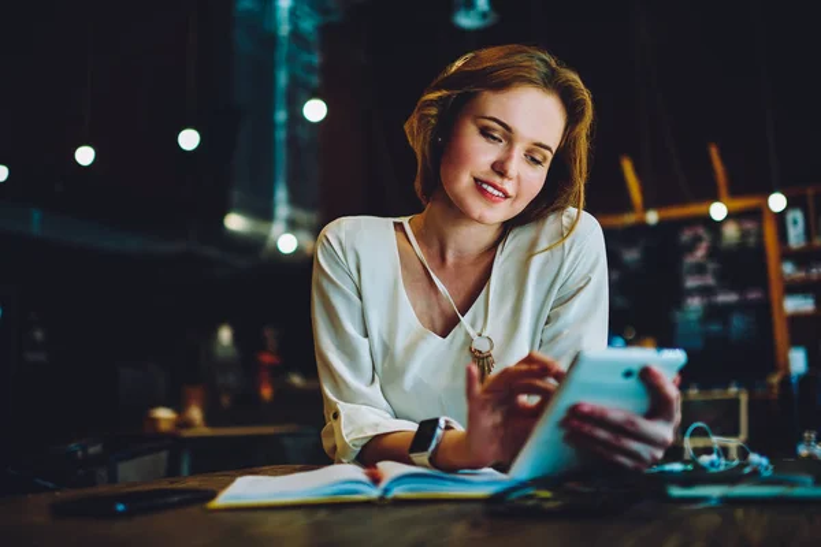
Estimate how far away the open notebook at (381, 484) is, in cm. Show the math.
Endpoints: (219, 492), (512, 478)
Actual size ≈ 34.4 cm
Size in pixels = √((512 − 219)² + (492 − 478)²) = 293 px
Focal length ≈ 710 px
Depth = focal length × actual size ÷ size in pixels = 710 × 34.4 ÷ 293 = 83.4 cm
